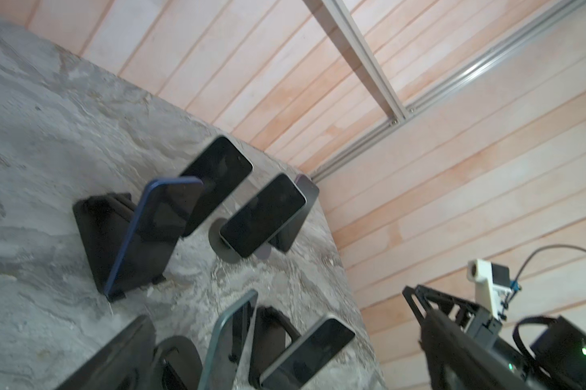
### Based on the photo, is the dark phone seen at (277,202) too wide to grip with fingers that open to 4.5 centimetres?
[A] Yes [B] No
A

### Does sliding the blue-edged phone seen at (170,195) across to the black stand seen at (272,322) bring it closer to the camera or take it farther from the camera?
[A] farther [B] closer
A

### The dark phone seen at (277,202) doesn't move, so does the blue-edged phone seen at (170,195) have to travel farther from the camera or closer to the camera to get to it?
[A] closer [B] farther
B

### To put the black stand seen at (272,322) where the phone stand seen at (103,213) is, should it go right or left in the photo?
[A] left [B] right
A

